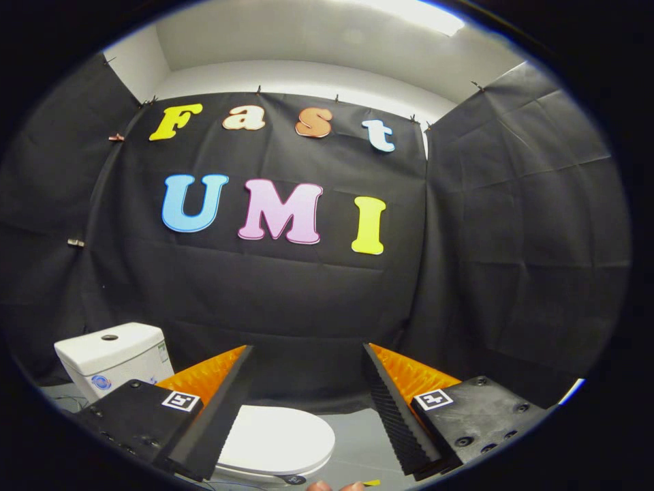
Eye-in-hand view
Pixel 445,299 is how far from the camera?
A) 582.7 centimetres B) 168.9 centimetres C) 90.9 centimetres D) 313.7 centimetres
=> C
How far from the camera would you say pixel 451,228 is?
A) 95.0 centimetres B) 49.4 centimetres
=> A
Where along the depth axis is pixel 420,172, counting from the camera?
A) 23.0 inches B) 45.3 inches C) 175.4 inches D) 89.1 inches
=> B
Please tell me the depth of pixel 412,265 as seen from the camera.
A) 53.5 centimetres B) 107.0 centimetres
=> B
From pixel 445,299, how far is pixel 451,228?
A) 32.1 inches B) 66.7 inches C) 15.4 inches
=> C
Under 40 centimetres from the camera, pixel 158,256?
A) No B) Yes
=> A
